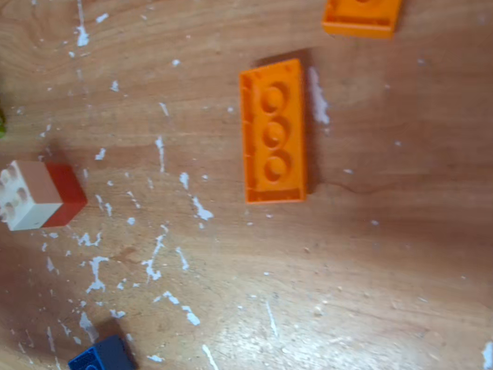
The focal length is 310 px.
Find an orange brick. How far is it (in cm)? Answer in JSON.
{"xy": [272, 93], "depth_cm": 16.0}
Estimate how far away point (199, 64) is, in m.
0.186
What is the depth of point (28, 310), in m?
0.270
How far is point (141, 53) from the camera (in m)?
0.201
